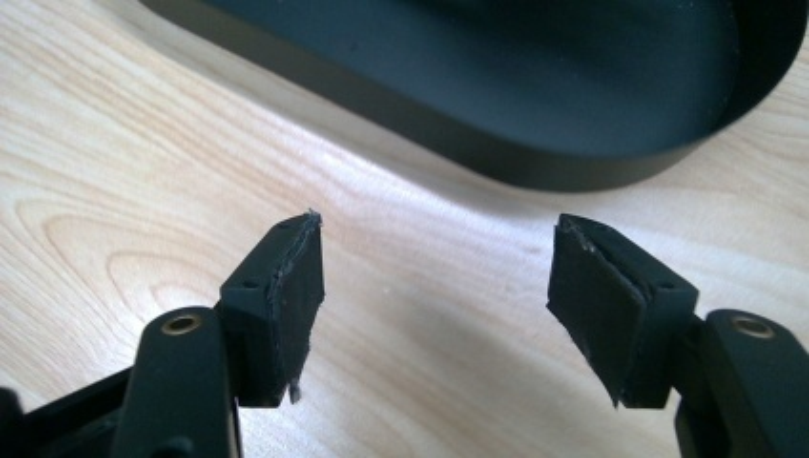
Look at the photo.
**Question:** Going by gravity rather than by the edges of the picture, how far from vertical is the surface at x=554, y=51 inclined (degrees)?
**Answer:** 89 deg.

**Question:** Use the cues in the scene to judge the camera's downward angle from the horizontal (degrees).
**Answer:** 72 deg.

